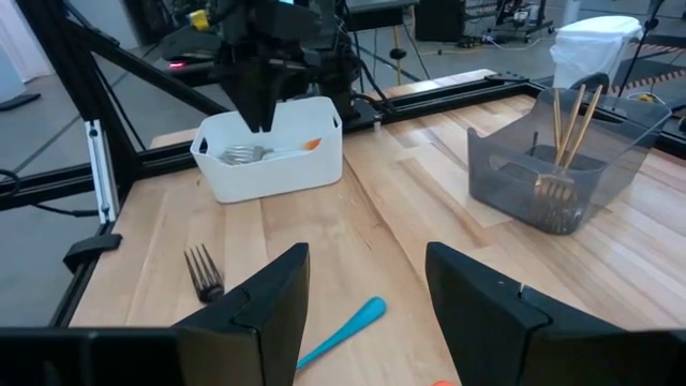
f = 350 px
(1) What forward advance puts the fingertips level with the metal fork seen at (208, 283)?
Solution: Roughly 19.6 cm
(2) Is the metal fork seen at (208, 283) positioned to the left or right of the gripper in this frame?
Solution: Left
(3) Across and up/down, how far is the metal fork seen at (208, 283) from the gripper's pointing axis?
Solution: Left by 14.3 cm, down by 14.9 cm
